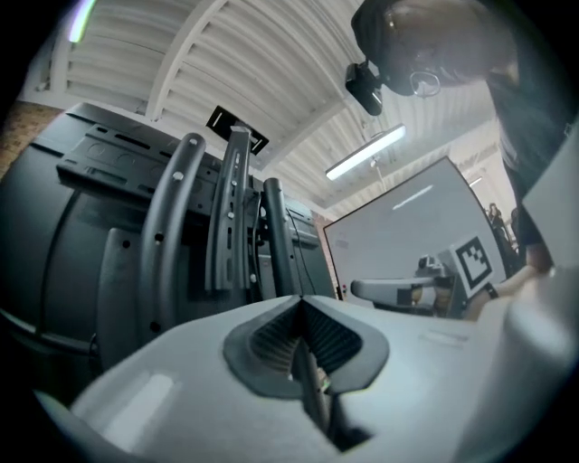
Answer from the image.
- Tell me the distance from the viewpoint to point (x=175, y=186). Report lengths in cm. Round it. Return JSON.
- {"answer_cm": 14}
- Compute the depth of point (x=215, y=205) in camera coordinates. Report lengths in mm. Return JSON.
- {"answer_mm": 232}
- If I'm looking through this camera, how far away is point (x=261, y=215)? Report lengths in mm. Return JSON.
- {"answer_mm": 322}
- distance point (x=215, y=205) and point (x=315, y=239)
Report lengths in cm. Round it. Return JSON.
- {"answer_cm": 35}
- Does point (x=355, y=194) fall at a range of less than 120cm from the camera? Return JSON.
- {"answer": false}
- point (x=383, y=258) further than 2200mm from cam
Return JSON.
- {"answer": false}
